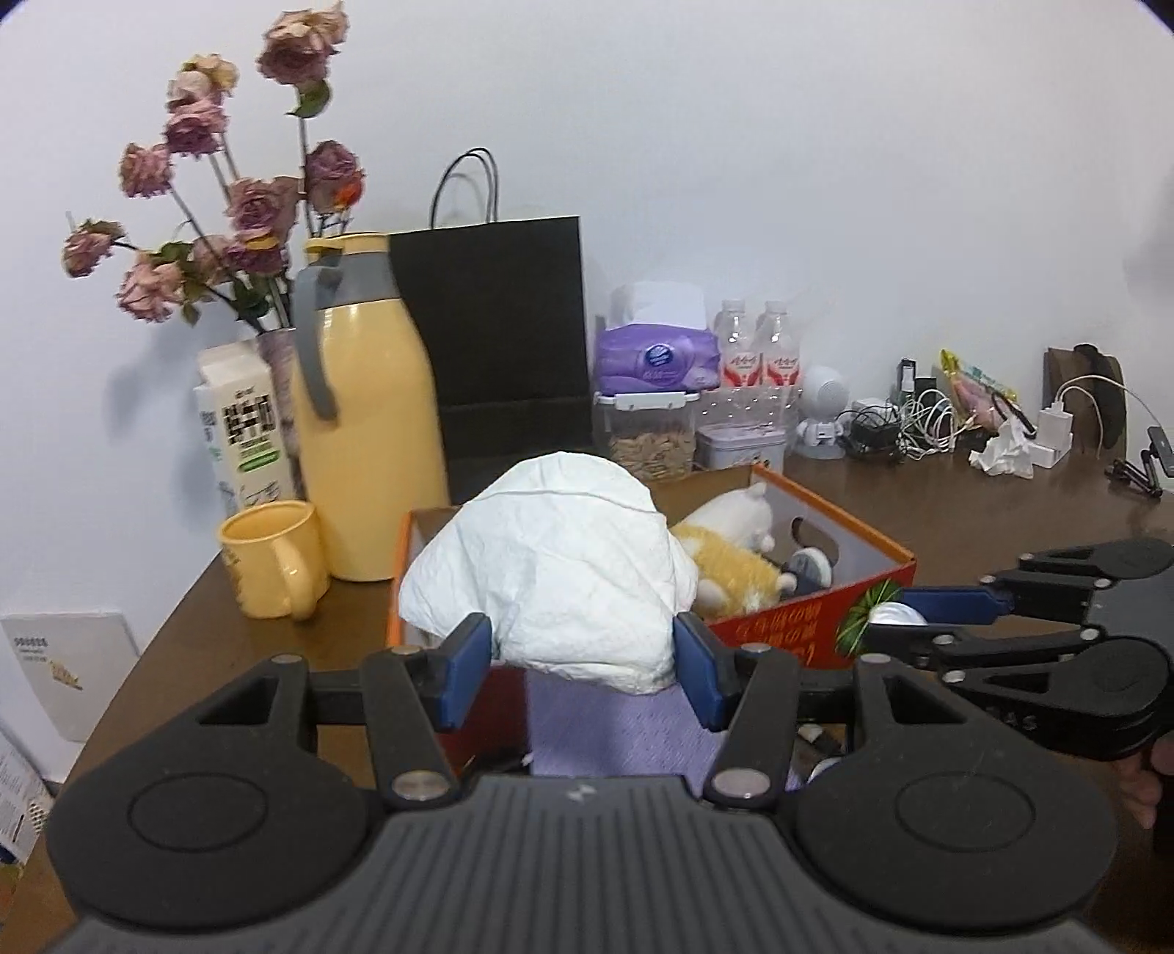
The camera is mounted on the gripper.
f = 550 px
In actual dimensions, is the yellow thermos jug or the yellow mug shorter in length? The yellow mug
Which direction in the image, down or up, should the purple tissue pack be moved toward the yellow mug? Down
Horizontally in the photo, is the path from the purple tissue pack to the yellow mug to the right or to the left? Left
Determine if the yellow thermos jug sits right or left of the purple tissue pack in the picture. Left
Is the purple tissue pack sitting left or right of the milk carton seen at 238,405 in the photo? Right
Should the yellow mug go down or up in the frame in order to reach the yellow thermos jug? Up
